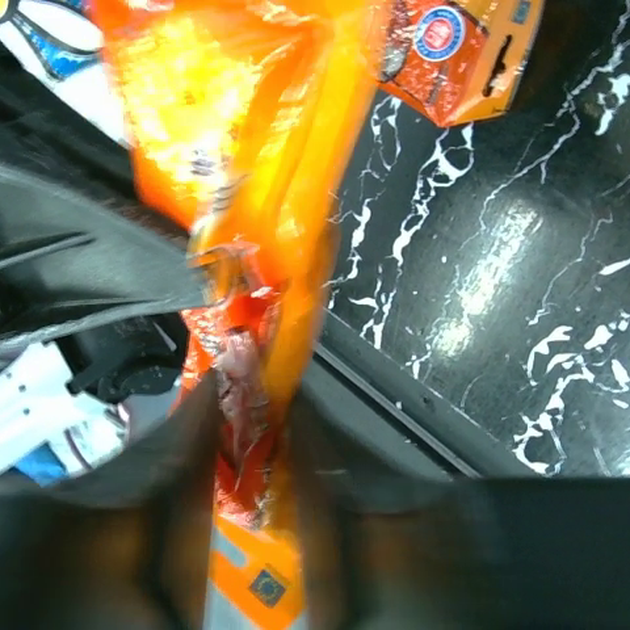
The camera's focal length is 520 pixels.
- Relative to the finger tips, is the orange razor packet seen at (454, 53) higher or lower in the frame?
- The orange razor packet seen at (454, 53) is higher in the frame.
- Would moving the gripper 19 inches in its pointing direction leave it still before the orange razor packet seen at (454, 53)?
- No.
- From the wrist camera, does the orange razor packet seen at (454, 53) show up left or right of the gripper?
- With respect to the fingers, the orange razor packet seen at (454, 53) is located on the right.
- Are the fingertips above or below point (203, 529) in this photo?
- In the photo, the fingertips are above point (203, 529).
